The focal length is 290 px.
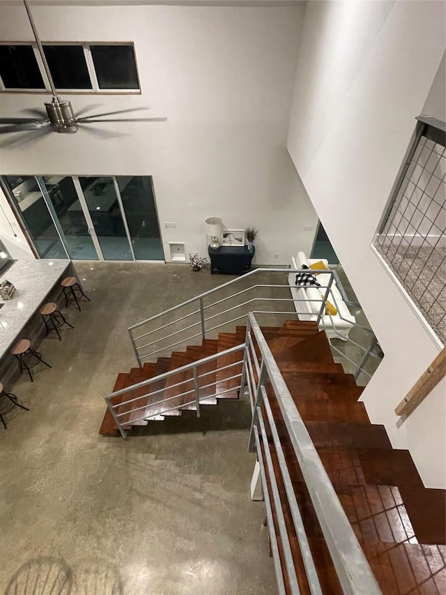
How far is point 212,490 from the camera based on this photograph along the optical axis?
322 cm

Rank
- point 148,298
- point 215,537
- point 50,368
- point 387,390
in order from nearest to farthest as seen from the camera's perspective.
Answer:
point 387,390 → point 215,537 → point 50,368 → point 148,298

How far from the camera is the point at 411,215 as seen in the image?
2.02m

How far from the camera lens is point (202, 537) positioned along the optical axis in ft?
9.55

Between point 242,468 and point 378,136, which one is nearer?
point 378,136

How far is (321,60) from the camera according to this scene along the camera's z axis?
3.19 m

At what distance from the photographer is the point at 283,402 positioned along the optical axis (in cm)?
119

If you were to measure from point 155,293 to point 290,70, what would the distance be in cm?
433

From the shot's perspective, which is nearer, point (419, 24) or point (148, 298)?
point (419, 24)

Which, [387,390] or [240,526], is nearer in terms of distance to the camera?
[387,390]

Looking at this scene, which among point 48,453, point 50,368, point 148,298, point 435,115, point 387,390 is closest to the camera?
point 435,115

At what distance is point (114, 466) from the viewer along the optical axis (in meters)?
3.42

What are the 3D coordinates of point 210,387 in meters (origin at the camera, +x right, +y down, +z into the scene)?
(-0.14, 1.01, 3.23)

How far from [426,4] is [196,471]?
428cm

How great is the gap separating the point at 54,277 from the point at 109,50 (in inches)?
142

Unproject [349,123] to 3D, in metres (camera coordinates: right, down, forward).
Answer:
(1.09, -1.50, 2.49)

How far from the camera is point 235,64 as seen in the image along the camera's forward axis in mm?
4227

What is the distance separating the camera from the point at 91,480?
3.30 m

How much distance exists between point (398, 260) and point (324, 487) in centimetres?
168

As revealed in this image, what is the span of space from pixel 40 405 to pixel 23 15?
530 centimetres

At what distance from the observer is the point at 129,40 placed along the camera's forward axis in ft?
13.4

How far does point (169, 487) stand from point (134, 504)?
0.39 m

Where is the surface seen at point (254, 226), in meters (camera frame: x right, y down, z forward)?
(0.65, -1.45, 5.90)
